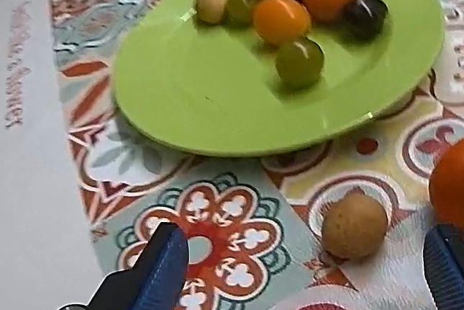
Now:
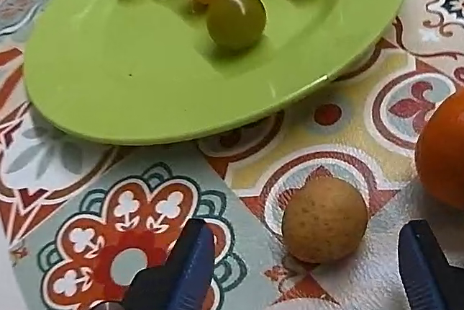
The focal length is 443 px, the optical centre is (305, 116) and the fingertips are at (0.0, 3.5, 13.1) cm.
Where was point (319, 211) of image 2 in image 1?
[351, 217]
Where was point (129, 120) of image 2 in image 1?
[205, 135]
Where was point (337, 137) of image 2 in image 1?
[372, 164]
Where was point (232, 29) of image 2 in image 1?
[296, 69]
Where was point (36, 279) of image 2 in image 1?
[113, 254]
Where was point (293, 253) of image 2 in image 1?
[328, 249]
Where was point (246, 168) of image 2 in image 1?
[298, 182]
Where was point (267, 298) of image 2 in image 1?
[304, 282]
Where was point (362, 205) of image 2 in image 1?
[385, 218]
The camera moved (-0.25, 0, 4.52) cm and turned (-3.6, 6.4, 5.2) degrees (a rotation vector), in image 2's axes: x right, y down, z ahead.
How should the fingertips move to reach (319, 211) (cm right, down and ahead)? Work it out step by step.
Match in image 1: (351, 217)
Lens distortion: small
Without the rotation = (351, 217) rotated by (3.6, -6.4, -5.2) degrees = (309, 185)
Parallax in y = 185 − 211 = -26 px
Pixels from centre = 185 − 116 = 69 px
Depth = (focal length × move down − pixels from centre × move ahead) ÷ parallax = (443 × 0 − 69 × 4.52) ÷ (-26) = (0 − 311.88) ÷ (-26) = -311.88 ÷ (-26) = 12.0 cm
Right of the camera = (x − centre x) × depth ÷ focal length = (319 − 305) × 12.0 ÷ 443 = 0.4 cm
Down from the camera = (y − centre y) × depth ÷ focal length = (211 − 116) × 12.0 ÷ 443 = 2.6 cm
From the fingertips = (right, down, depth) − fingertips = (0.4, 2.6, 12.0) − (0.0, 3.5, 13.1) = (0.4, -0.9, -1.1) cm
Is that point where the fingertips would close? maybe
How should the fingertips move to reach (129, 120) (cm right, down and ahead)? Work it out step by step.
Match in image 1: (205, 135)
Lens distortion: too large to triangulate
Depth ≈ 17.1 cm
Right of the camera ≈ -7.2 cm
Down from the camera ≈ 0.2 cm
From the fingertips = (right, down, depth) − fingertips = (-7.2, 0.2, 17.1) − (0.0, 3.5, 13.1) = (-7.2, -3.3, 4.0) cm
Is that point where the fingertips would close? no
